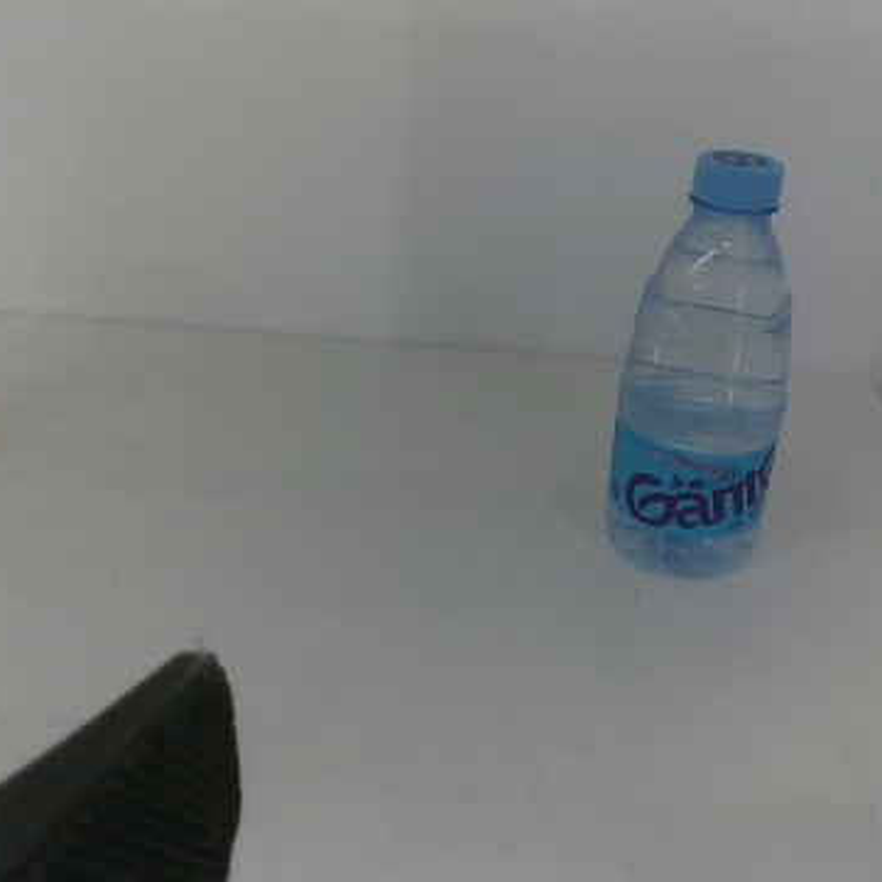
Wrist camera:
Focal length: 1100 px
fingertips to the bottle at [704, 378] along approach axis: 0.290 meters
